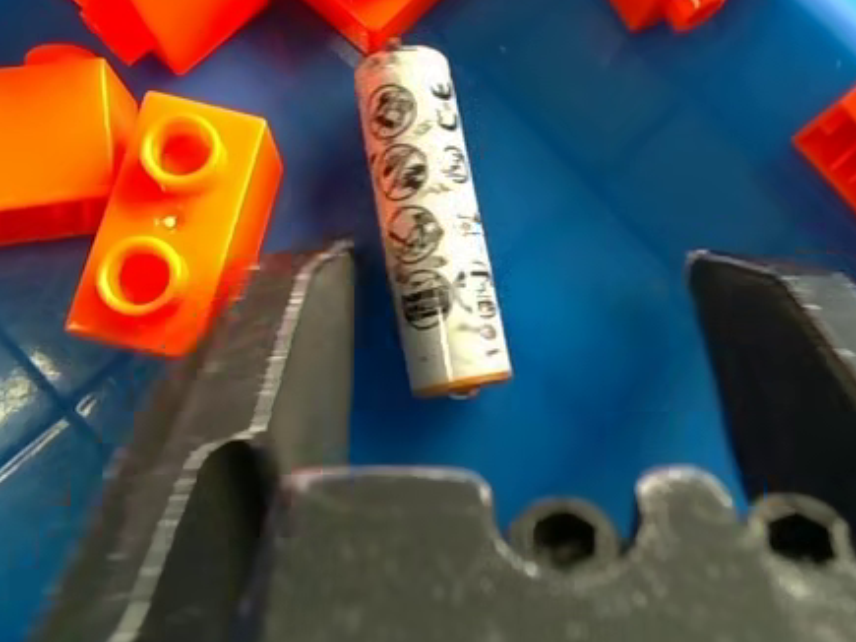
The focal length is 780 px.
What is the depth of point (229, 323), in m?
0.09
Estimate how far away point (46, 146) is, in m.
0.09
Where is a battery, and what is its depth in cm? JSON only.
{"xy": [437, 264], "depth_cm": 10.0}
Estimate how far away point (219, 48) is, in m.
0.12
